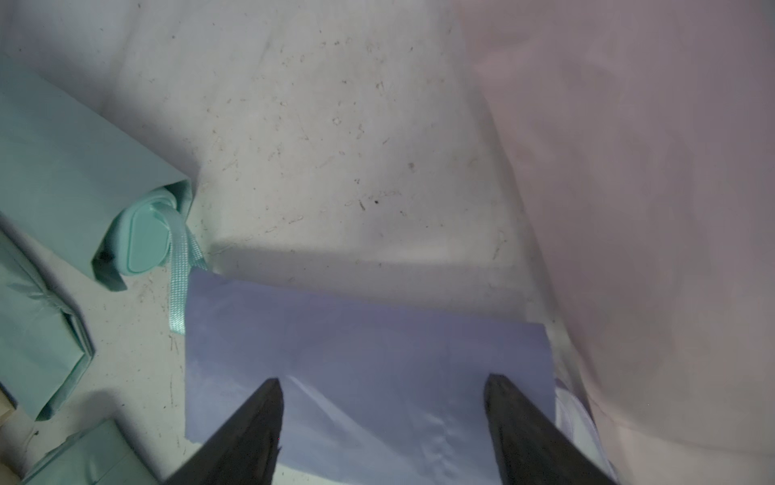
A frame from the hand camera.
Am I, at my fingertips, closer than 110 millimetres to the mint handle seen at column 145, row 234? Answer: No.
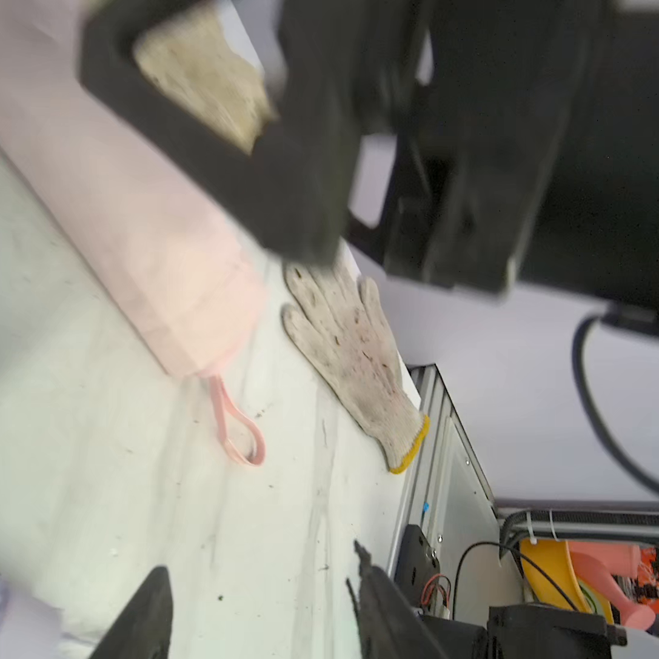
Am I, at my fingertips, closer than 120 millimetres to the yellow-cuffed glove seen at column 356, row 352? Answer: No.
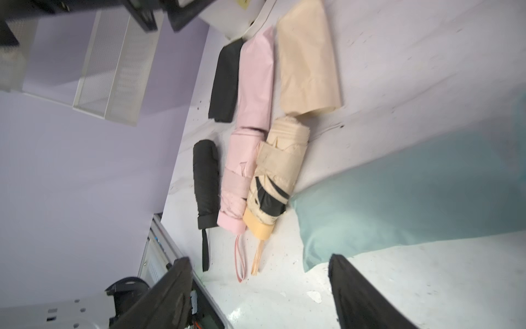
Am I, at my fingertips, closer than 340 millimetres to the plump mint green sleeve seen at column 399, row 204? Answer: Yes.
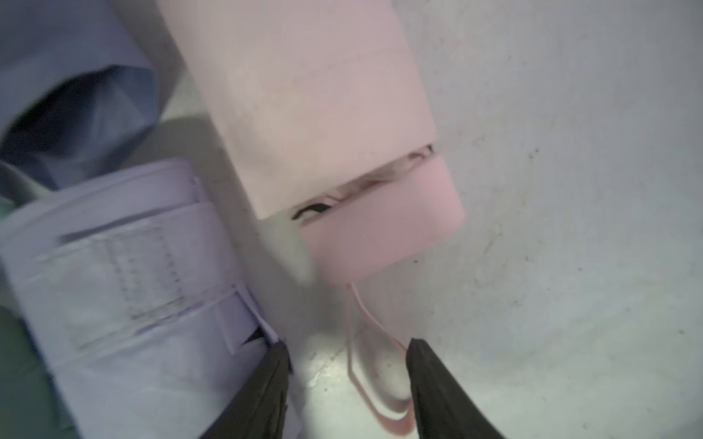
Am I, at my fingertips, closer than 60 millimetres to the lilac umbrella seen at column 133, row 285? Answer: No.
